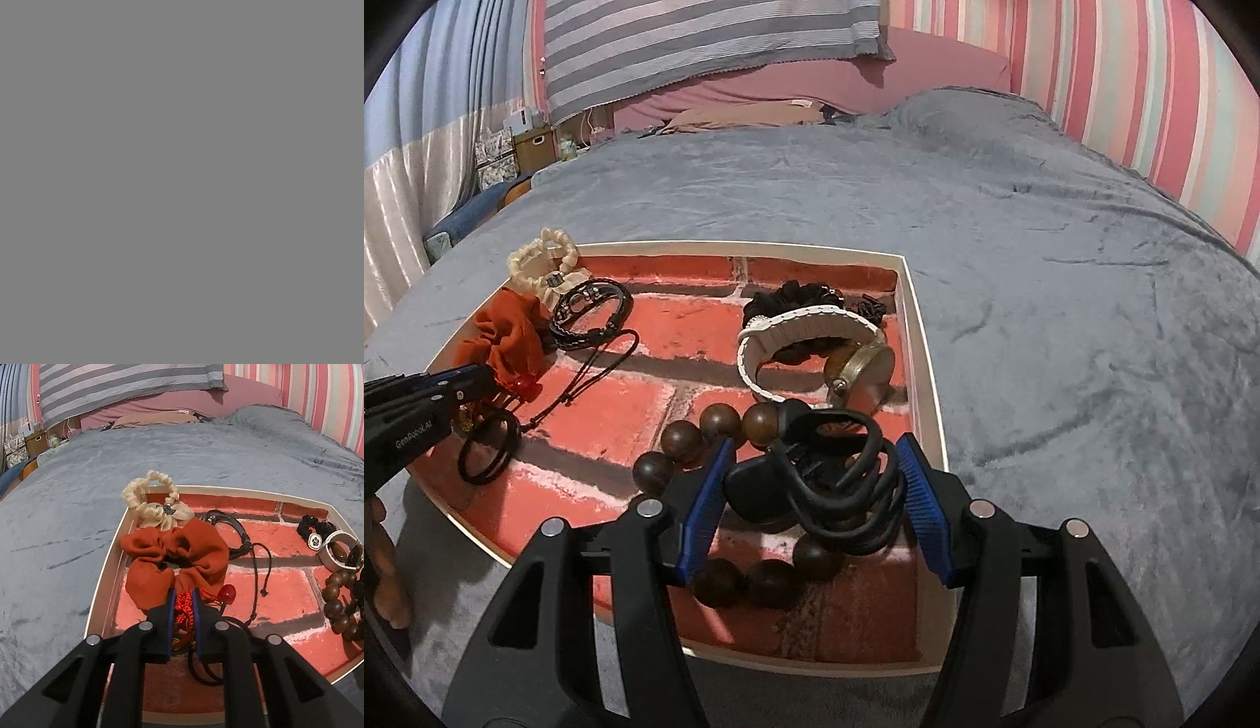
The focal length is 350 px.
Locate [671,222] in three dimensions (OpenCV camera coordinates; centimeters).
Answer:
(-16.2, -15.4, 35.5)

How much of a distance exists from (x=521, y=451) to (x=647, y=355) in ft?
0.33

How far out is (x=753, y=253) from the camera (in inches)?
9.68

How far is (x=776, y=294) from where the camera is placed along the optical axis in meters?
0.23

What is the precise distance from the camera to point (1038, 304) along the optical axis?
247mm

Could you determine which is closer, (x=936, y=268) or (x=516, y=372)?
(x=516, y=372)

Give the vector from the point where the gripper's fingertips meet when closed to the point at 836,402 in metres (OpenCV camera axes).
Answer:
(0.009, -0.017, 0.013)

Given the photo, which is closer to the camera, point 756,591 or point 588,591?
point 588,591

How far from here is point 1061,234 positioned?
0.34 meters

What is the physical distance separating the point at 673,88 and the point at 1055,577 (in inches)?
72.83

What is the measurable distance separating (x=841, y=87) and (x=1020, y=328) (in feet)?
5.07

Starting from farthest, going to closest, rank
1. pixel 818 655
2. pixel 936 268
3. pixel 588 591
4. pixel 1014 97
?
pixel 1014 97 → pixel 936 268 → pixel 818 655 → pixel 588 591

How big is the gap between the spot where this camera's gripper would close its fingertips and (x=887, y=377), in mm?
54

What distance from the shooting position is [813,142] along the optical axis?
750mm

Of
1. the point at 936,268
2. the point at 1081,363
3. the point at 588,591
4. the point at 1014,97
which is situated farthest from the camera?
the point at 1014,97

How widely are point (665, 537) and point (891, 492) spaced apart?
6.2cm

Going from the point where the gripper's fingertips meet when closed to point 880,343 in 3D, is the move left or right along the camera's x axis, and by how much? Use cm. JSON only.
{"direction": "right", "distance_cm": 2.9}

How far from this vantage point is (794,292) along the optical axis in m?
0.23

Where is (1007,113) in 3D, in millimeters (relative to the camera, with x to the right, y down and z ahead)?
(752, -930, 918)

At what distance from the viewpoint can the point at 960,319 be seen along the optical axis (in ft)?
0.78

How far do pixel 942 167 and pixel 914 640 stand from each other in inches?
30.35

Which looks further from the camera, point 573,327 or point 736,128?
point 736,128

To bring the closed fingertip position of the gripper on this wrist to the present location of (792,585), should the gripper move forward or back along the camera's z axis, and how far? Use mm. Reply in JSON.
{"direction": "back", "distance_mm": 27}

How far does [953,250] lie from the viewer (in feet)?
1.05

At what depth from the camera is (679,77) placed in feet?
3.65

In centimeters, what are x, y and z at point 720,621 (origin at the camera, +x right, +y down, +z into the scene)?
(-3.3, 9.7, 9.7)

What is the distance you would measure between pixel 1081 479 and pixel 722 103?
1.74m
